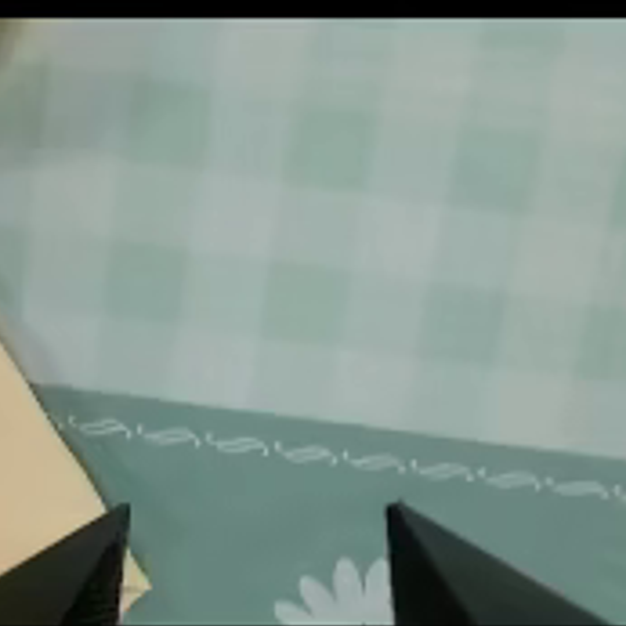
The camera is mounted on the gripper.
(1) Work out how far the spot at pixel 168,370 is from the spot at pixel 218,56. Measure in cm. Reply in plain English.
Solution: The direct distance between the spot at pixel 168,370 and the spot at pixel 218,56 works out to 15.4 cm.
(2) how far between the spot at pixel 591,475 and the spot at pixel 12,142
Measure in cm. Reply in plain English.
Solution: The segment joining the spot at pixel 591,475 and the spot at pixel 12,142 has a length of 33.6 cm.
(3) distance from the spot at pixel 414,591 to the spot at pixel 132,374, in cm? Reply in plain English.
Solution: A string stretched from the spot at pixel 414,591 to the spot at pixel 132,374 would measure 26.8 cm.
(4) Find out if the spot at pixel 168,370 is farther than 20 cm from the camera
Yes or no?
Solution: Yes
(5) Tell me which of the spot at pixel 16,403 and the spot at pixel 414,591 is more distant from the lens. Reply in plain English.
Solution: Of the spot at pixel 16,403 and the spot at pixel 414,591, the camera is farther from the spot at pixel 16,403.
(6) From this vantage point, how far off is the spot at pixel 591,475, in cm? Reply in plain English.
Solution: The distance between the lens and the spot at pixel 591,475 is 43.9 cm.
(7) Please tell me the depth of the spot at pixel 132,374 as seen from the camera. Measure in cm. Reply in plain English.
Solution: The image puts the spot at pixel 132,374 at a depth of 41.4 cm.
(8) Work out how far the spot at pixel 12,142 is from the camera's viewpoint. Measure in cm. Reply in plain English.
Solution: The spot at pixel 12,142 has a depth from the camera of 39.5 cm.
